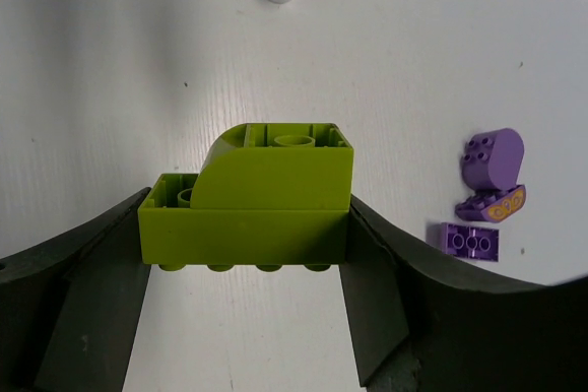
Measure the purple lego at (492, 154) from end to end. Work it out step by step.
True span ≈ 5.8 cm
Endpoints: (492, 131), (492, 190)
Span in the image = 190 − 131 = 59 px
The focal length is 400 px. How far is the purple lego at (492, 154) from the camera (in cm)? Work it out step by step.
Distance from the camera = focal length × true span ÷ span in the image = 400 × 5.8 ÷ 59 = 39.3 cm
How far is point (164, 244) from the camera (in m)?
0.123
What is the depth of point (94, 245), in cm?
9.5
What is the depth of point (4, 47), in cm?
28.1
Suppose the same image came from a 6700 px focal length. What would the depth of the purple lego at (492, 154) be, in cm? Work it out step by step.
Distance from the camera = focal length × true span ÷ span in the image = 6700 × 5.8 ÷ 59 = 658.6 cm
